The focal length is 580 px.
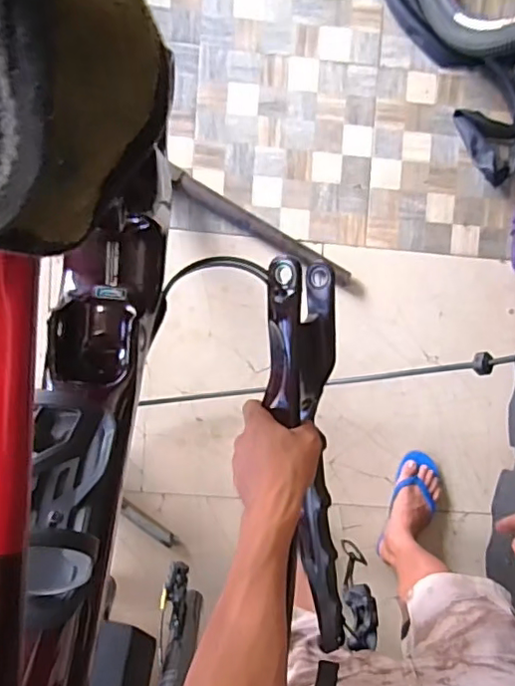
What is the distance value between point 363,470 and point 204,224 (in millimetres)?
665

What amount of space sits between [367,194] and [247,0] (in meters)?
0.489

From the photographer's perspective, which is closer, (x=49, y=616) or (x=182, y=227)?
(x=49, y=616)

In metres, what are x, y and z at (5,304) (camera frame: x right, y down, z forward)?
(-0.115, -0.015, 0.282)

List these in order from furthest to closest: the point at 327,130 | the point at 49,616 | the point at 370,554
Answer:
1. the point at 327,130
2. the point at 370,554
3. the point at 49,616

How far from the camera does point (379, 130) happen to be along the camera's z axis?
1.385 metres

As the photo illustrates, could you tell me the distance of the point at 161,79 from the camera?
174mm

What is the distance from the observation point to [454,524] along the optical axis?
4.178 feet

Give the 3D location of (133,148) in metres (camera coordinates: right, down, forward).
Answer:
(-0.035, -0.054, 0.183)

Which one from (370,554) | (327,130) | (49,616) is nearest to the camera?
(49,616)

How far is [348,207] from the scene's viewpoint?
4.495 ft

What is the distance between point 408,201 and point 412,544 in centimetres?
77.5

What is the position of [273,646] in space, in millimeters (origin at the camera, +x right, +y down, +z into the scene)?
(12, 246, 433)

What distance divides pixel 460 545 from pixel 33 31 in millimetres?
1372

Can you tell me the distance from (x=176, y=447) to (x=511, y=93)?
1.098 m

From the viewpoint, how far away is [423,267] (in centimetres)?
135.3

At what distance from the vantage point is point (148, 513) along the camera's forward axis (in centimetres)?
130.2

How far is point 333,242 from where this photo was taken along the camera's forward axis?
136.1 cm

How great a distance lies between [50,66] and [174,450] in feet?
4.153

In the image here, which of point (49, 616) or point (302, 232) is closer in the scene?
point (49, 616)

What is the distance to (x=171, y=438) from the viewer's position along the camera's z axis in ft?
4.364

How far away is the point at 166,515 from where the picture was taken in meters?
1.302
